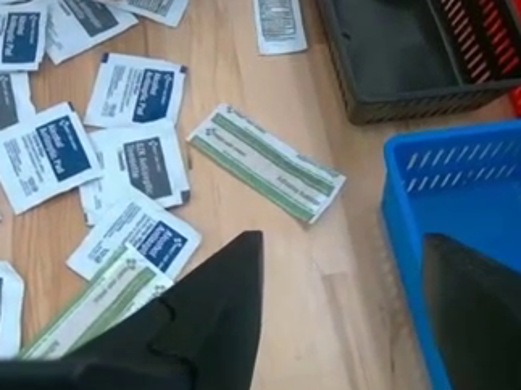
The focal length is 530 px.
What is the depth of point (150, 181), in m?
0.29
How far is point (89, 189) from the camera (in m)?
0.28
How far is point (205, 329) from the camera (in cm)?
6.5
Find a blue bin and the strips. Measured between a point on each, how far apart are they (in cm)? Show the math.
Blue bin: pixel (512, 216), depth: about 30.5 cm
Strips: pixel (265, 161), depth: about 30.2 cm
Difference in the image plane: about 14.7 cm
Depth difference = 30.5 - 30.2 = 0.3 cm
Total distance = sqrt(difference in the image plane^2 + depth difference^2) = sqrt(14.7^2 + 0.3^2) = 14.7 cm
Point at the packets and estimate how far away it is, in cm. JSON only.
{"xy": [44, 161], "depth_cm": 28.1}
